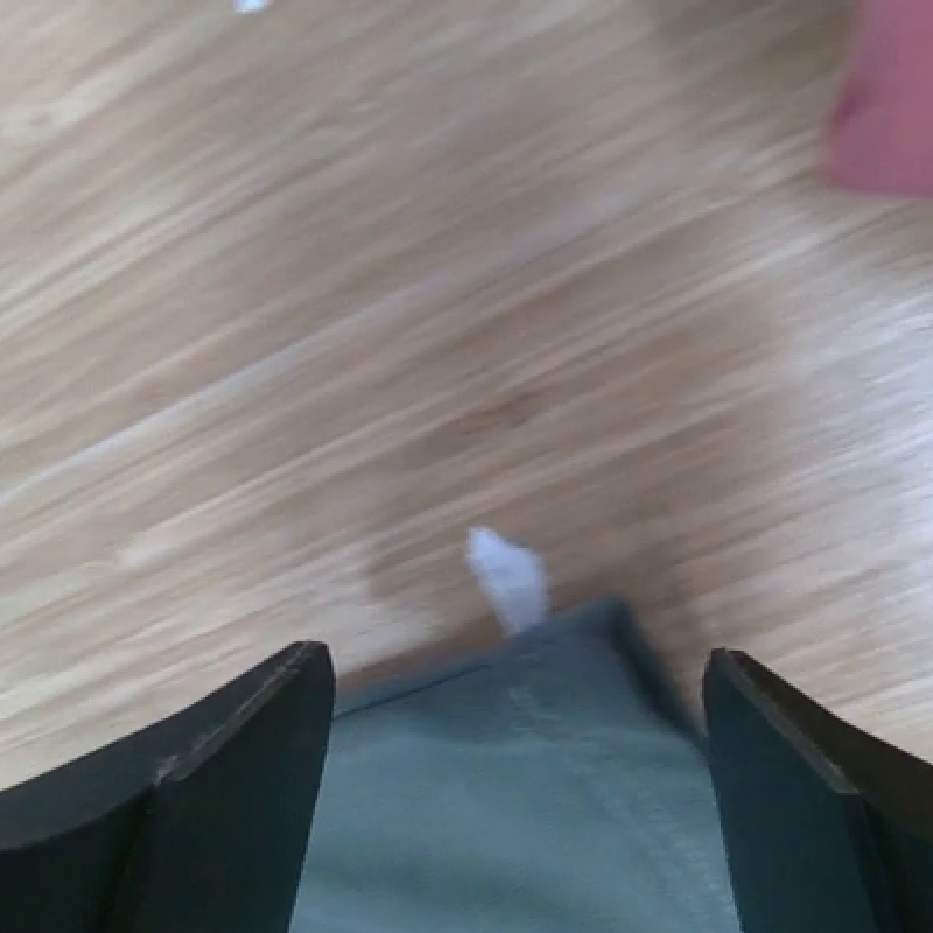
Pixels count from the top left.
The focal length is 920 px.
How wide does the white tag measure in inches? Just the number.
0.5
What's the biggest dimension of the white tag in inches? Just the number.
0.7
